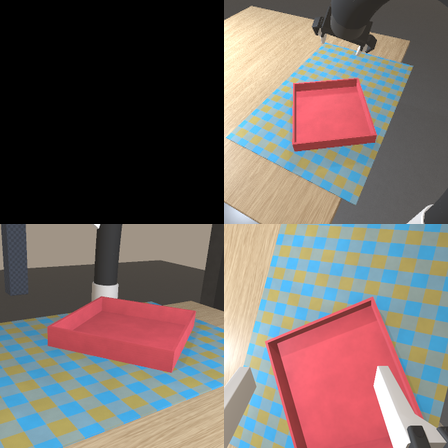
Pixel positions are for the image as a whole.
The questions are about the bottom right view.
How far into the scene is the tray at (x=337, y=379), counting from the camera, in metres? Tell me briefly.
0.352 m or so.
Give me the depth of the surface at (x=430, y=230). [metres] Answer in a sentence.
Its depth is about 0.342 m.
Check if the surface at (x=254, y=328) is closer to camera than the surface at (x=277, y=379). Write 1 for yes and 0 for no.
0
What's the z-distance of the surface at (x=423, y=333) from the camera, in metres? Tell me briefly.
0.329 m, roughly.
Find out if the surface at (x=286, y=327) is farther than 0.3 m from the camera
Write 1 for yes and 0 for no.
1
